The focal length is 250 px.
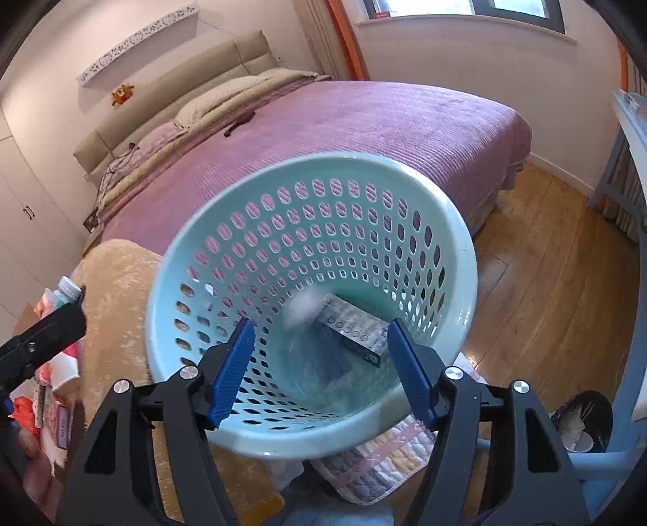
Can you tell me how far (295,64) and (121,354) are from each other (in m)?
2.621

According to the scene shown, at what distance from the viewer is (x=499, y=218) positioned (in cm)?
91.8

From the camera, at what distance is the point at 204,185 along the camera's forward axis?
0.759 m

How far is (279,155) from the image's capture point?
0.697m

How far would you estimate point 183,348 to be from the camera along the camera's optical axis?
18.5 cm

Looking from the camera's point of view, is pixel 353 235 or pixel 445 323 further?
pixel 353 235

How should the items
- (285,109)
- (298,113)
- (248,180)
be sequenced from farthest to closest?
(285,109) > (298,113) > (248,180)

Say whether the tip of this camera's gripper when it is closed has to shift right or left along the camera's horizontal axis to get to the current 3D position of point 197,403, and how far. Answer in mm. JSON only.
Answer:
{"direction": "left", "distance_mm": 39}

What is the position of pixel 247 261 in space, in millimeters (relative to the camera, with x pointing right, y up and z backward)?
(-93, 3, -299)

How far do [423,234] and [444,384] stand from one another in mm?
146

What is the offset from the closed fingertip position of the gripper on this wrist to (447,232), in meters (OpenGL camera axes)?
(0.081, 0.057, -0.020)

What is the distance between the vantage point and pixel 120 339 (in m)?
0.155

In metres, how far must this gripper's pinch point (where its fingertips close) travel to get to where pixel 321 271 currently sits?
0.224

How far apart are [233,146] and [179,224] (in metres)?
0.473

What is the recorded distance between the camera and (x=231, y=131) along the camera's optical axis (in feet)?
3.709

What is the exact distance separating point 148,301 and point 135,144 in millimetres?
1727

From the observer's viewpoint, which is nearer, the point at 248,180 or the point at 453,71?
the point at 248,180

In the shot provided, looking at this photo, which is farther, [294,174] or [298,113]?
[298,113]

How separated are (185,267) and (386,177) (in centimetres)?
21.5

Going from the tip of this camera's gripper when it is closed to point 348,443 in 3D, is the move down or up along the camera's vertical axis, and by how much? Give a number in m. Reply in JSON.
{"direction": "down", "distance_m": 0.044}

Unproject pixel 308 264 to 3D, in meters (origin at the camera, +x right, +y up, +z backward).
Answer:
(-0.020, -0.002, -0.343)

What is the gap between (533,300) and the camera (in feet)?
2.195

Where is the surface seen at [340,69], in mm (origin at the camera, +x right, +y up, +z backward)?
(155, 1738, -1746)

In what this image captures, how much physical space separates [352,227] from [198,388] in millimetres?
253

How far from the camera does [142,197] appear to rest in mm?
1030

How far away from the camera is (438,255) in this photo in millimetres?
175

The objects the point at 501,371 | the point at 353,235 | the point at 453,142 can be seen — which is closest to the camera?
the point at 353,235
